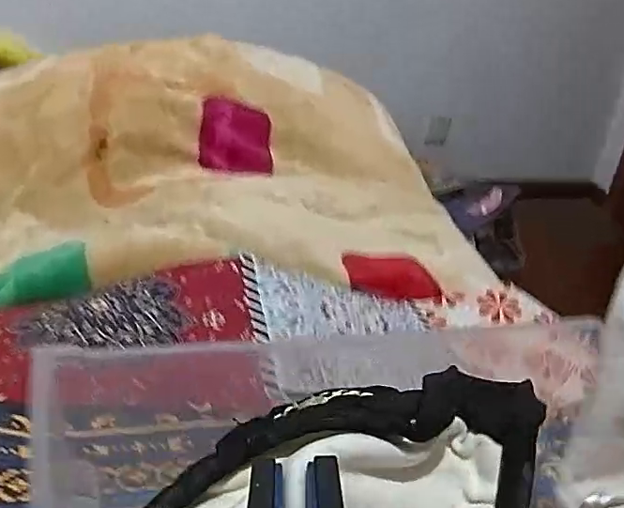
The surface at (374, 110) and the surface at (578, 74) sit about 1.5m from each other.
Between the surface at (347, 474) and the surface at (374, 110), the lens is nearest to the surface at (347, 474).
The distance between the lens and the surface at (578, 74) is 1.9m.
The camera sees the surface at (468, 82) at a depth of 1.7m.
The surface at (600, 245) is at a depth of 1.9m.
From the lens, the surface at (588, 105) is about 2.0m away.
